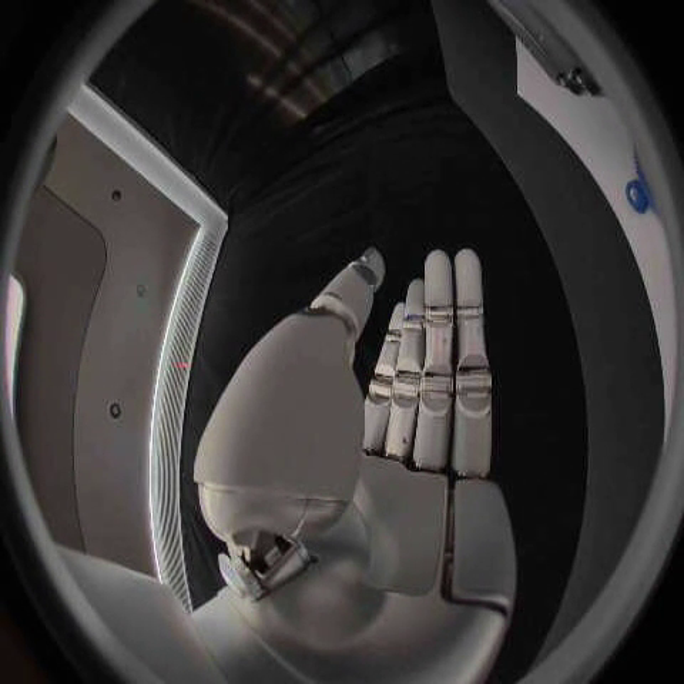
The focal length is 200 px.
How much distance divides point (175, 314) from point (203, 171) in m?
0.990

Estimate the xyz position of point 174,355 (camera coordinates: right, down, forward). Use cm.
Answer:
(-140.4, 8.6, 125.3)

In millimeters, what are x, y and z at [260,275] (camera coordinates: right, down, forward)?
(-487, -316, 1054)

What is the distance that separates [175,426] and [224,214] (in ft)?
5.338

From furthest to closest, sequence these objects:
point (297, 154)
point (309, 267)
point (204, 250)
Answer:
point (204, 250) > point (297, 154) > point (309, 267)

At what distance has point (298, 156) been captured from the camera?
1.145m

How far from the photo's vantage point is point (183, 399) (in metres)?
1.263

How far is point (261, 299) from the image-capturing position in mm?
987

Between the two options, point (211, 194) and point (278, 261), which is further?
point (211, 194)

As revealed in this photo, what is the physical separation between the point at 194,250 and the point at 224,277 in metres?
0.533

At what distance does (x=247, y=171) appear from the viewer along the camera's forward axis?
120.3 centimetres

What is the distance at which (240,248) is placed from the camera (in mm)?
1308

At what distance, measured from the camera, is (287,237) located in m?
1.003

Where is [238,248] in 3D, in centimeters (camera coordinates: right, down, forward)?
(-81.7, -59.2, 132.4)

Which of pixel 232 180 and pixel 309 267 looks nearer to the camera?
pixel 309 267

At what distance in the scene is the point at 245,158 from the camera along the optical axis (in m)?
1.097

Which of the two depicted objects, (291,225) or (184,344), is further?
(184,344)

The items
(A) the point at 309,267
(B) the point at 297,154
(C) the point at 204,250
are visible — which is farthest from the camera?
(C) the point at 204,250

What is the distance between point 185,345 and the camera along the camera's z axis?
1.354 metres

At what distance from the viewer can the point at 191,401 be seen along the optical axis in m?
1.240

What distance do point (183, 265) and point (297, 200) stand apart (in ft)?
4.031

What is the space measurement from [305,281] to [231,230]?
50.67 inches

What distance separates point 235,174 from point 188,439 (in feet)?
5.726
